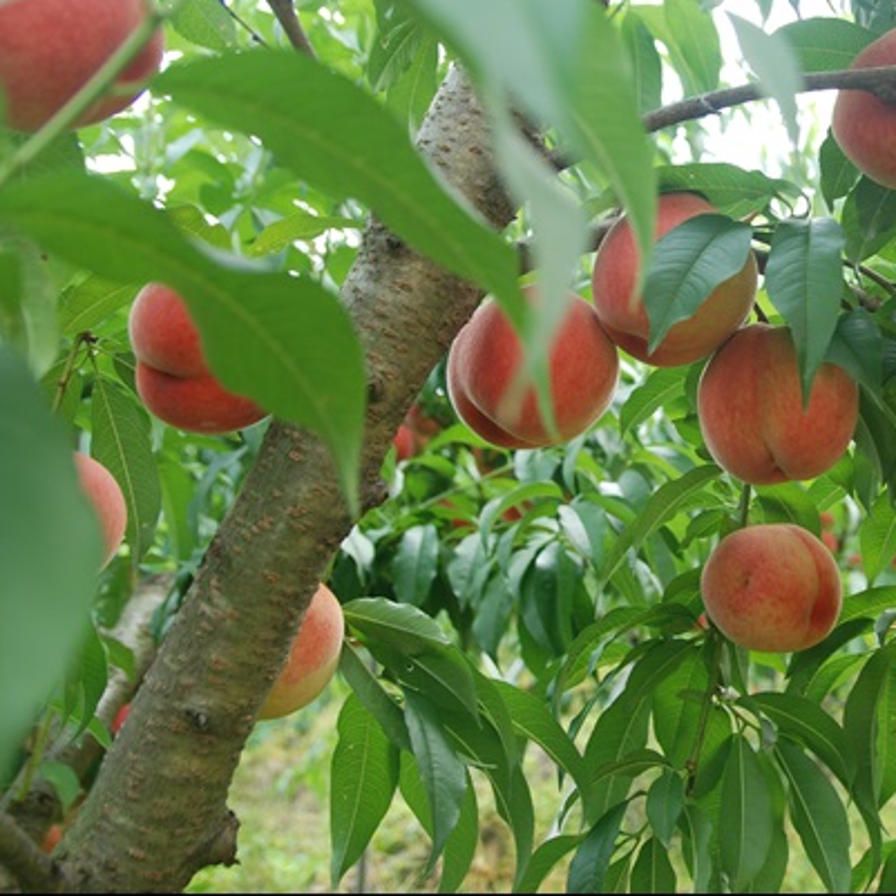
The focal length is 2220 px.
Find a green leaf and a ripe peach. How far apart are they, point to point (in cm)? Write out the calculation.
Green leaf: at (220, 298), depth ≈ 67.2 cm
Ripe peach: at (61, 48), depth ≈ 69.5 cm
Difference across the image ≈ 9.6 cm
Depth difference = 69.5 - 67.2 = 2.3 cm
Straight-line distance = √(difference across the image² + depth difference²) = √(9.6² + 2.3²) = 9.9 cm
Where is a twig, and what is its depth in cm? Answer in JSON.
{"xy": [809, 86], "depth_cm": 91.1}
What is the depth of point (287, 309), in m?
0.669
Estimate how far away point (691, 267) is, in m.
0.918
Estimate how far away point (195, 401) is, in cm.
99.8
